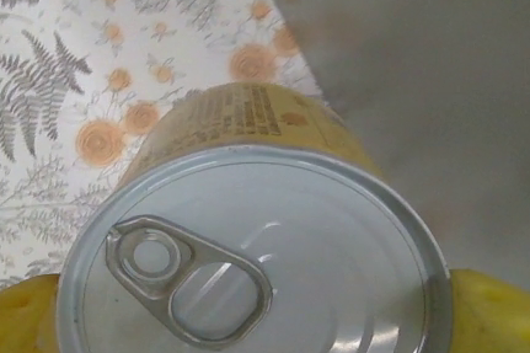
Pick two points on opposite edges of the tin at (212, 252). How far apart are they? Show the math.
True span ≈ 6.6 cm
Endpoints: (70, 252), (439, 252)
Span in the image = 439 − 70 = 369 px
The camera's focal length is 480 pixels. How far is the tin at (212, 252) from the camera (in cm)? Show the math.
Distance from the camera = focal length × true span ÷ span in the image = 480 × 6.6 ÷ 369 = 8.6 cm
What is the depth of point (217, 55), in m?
0.426
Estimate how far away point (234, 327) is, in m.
0.088
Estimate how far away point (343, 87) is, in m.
0.360
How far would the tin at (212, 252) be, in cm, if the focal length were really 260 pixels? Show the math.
Distance from the camera = focal length × true span ÷ span in the image = 260 × 6.6 ÷ 369 = 4.7 cm
